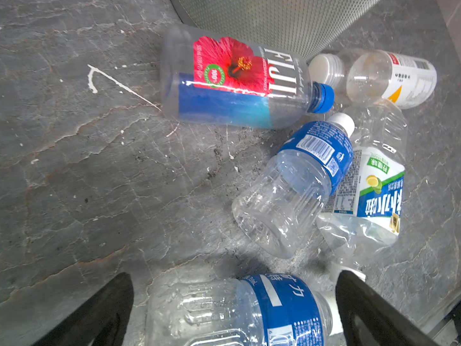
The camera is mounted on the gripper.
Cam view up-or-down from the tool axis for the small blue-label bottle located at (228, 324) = Down.
